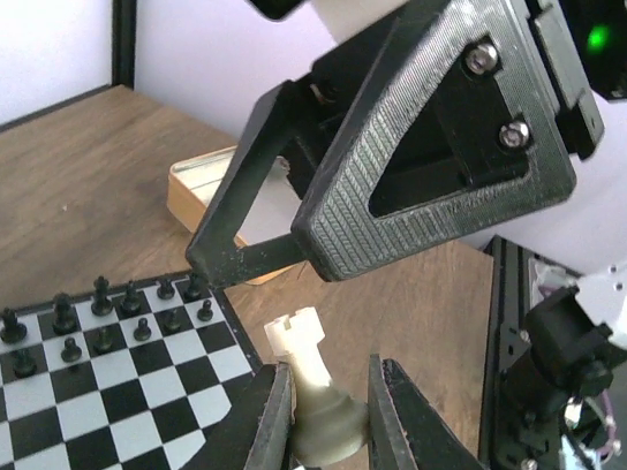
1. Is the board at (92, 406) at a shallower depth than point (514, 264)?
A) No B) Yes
B
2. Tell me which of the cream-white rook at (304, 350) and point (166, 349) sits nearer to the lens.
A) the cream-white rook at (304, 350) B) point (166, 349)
A
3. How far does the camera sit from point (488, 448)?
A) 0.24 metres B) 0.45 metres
B
